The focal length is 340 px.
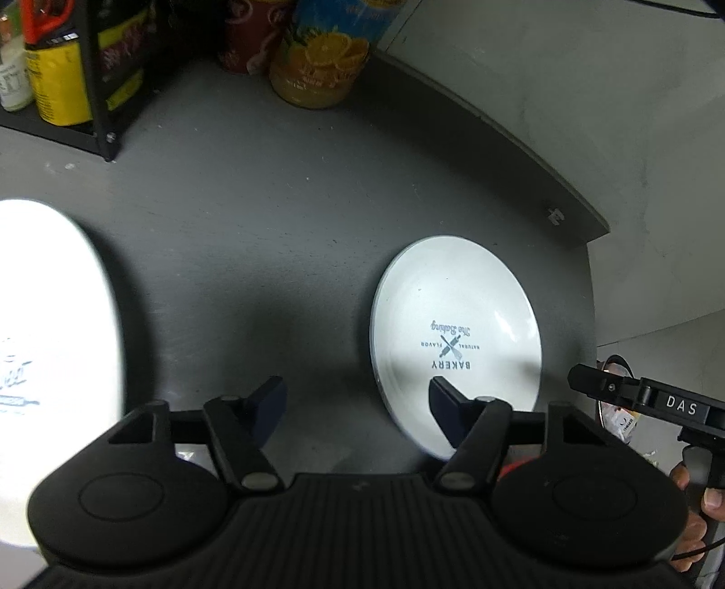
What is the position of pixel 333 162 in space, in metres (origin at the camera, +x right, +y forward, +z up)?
(-0.024, 0.268, 0.117)

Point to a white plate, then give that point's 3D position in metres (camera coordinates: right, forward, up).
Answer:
[458, 335], at (0.079, 0.271, -0.028)

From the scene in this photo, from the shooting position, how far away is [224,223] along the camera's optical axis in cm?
21.6

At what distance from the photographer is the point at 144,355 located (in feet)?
0.57

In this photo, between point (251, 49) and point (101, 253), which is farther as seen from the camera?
point (251, 49)

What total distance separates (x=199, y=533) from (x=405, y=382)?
0.676ft

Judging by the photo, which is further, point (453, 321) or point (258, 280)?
point (453, 321)

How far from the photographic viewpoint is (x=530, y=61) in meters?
0.24

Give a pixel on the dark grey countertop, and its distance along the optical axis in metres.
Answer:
(272,226), 0.230 metres

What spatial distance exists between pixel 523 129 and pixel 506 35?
0.12m

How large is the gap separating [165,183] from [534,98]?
14.38 inches

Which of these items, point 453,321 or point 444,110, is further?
point 444,110

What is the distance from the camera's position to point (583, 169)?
34.7cm

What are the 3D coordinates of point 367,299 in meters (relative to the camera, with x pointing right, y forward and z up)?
(0.004, 0.248, 0.001)

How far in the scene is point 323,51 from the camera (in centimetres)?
20.9

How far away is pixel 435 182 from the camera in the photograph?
0.31 metres

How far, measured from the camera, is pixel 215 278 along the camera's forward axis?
0.20 m

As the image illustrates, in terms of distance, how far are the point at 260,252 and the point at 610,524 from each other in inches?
9.00

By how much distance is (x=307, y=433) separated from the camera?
0.20 m
